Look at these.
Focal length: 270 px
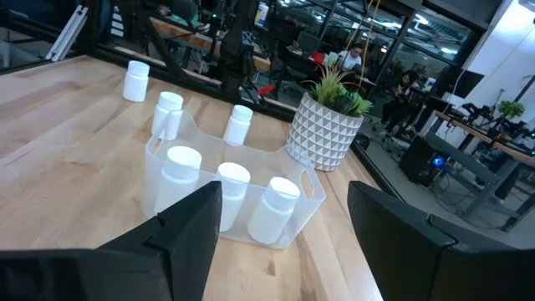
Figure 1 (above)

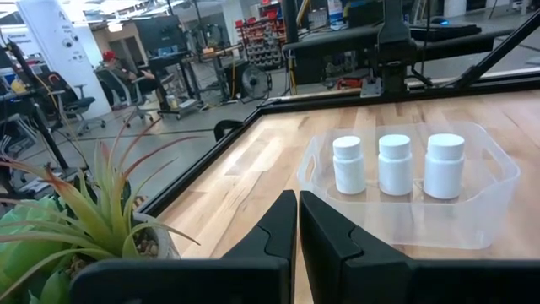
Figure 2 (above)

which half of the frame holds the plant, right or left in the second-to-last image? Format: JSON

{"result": "right"}

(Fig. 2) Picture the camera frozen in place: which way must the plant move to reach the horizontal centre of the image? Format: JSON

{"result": "right"}

